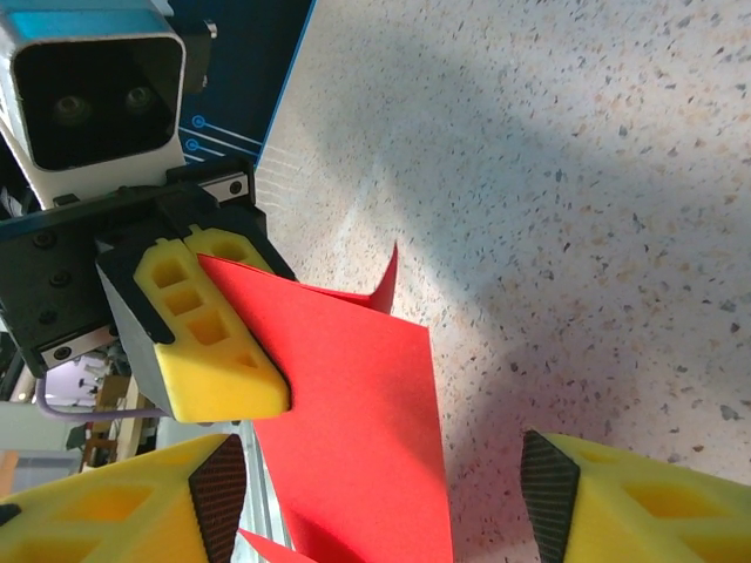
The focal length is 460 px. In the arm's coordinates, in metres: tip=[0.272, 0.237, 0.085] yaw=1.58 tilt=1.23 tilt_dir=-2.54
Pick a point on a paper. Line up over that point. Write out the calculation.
Paper: pixel (364, 411)
Going straight down, the gripper lands at: (436, 459)
Gap right in the picture: about -0.018 m
Gap up in the picture: about 0.012 m
Picture right, in the arm's axes = (cos(yaw), sin(yaw)) = (cos(1.58), sin(1.58)) = (-0.009, 1.000)
Picture up, in the arm's axes = (-sin(yaw), cos(yaw)) = (-1.000, -0.009)
Move = gap right * picture right + gap up * picture up = -0.018 * (-0.009, 1.000) + 0.012 * (-1.000, -0.009) = (-0.012, -0.018) m
Target = tip + move = (0.272, 0.237) + (-0.012, -0.018) = (0.260, 0.219) m
Distance to move = sqrt((-0.012)^2 + (-0.018)^2) = 0.022 m
Lined up already (within 0.02 m)? 0.022 >= 0.02, so no
